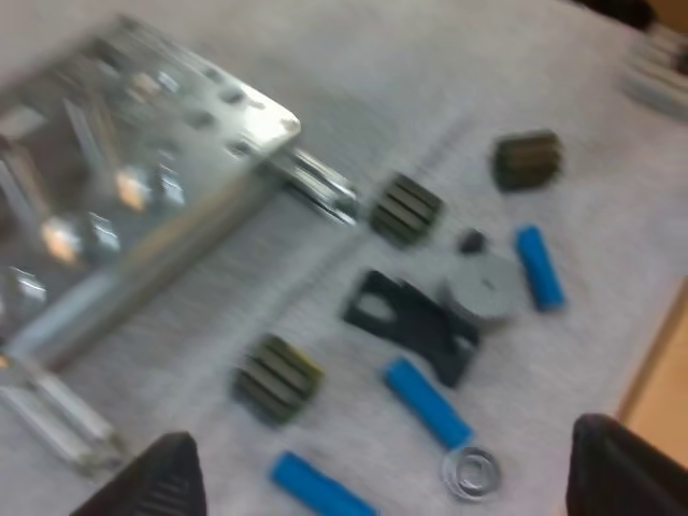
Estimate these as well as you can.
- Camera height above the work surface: 37 centimeters
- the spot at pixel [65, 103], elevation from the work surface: 5 centimeters
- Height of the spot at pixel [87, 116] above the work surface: 5 centimeters
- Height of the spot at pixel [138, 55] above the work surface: 5 centimeters
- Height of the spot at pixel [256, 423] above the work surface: 0 centimeters
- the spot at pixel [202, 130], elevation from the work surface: 5 centimeters
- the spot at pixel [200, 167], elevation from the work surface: 5 centimeters
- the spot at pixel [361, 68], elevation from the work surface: 0 centimeters
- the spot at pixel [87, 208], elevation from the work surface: 5 centimeters
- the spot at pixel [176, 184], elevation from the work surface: 5 centimeters
